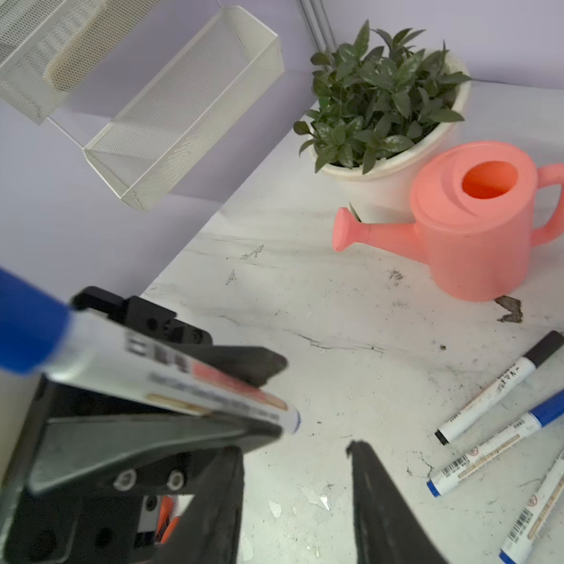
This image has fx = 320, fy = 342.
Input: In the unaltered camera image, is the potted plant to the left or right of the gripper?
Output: right
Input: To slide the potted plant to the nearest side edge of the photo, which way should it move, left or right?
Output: right
